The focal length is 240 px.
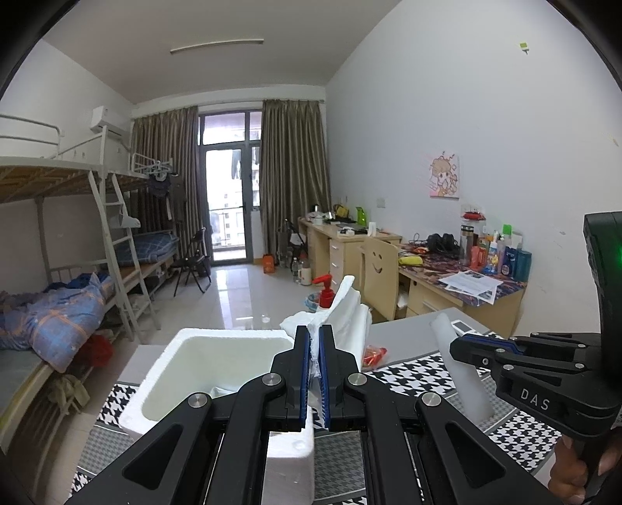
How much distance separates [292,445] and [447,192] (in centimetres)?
167.1

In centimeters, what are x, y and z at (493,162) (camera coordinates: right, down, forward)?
(100.3, -60.2, 94.4)

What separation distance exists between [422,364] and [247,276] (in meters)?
3.112

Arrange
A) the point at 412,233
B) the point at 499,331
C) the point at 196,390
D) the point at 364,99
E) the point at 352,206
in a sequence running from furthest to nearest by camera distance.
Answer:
1. the point at 352,206
2. the point at 364,99
3. the point at 412,233
4. the point at 499,331
5. the point at 196,390

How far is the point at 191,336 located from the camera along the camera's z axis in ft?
0.888

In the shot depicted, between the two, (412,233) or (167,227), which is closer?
(412,233)

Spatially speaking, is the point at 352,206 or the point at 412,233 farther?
the point at 352,206

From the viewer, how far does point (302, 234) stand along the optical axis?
340.8 centimetres

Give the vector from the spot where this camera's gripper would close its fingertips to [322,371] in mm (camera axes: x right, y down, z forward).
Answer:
(4, 4, -43)

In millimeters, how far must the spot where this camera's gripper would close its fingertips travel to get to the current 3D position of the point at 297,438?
90

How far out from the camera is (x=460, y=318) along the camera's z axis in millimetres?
595

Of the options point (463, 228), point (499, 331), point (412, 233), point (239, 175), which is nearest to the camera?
point (499, 331)

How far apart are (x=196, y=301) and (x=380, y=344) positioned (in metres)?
2.452

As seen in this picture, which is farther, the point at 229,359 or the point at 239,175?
the point at 239,175

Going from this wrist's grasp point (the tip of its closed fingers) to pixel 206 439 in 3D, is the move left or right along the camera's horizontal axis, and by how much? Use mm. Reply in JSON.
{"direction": "left", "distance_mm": 32}

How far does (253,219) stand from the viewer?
148.41 inches

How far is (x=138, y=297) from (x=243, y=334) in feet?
7.263

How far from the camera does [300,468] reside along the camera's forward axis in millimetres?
133

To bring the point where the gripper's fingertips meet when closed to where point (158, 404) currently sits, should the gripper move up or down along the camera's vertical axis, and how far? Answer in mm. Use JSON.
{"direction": "down", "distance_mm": 101}

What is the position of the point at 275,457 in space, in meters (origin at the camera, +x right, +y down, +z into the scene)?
(-0.026, 0.129, 0.127)

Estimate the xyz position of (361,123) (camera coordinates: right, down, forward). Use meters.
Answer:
(0.569, -1.716, 2.371)

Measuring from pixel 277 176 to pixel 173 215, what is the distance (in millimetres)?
1686

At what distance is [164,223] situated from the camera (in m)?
3.198

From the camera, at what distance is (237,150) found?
11.315 ft

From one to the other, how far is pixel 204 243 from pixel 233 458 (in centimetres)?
376.8

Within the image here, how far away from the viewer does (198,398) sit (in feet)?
0.216

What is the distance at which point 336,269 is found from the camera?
2.099 metres
